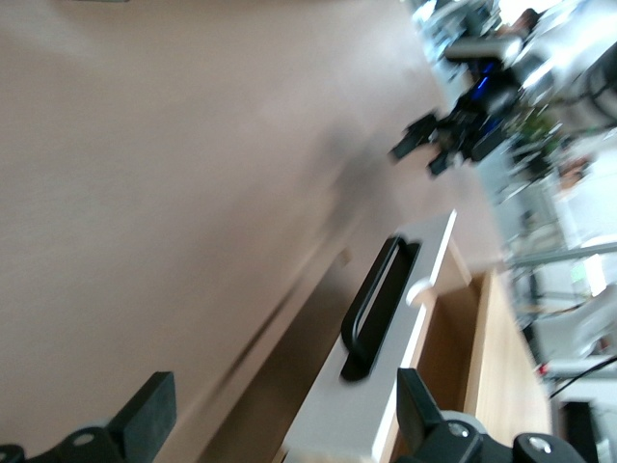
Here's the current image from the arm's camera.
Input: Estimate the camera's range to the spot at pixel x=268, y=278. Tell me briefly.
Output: Depth: 45.4 cm.
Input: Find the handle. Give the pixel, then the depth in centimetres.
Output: x=377, y=304, 34.5 cm
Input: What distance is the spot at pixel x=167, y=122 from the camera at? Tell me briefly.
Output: Approximately 39.2 cm.
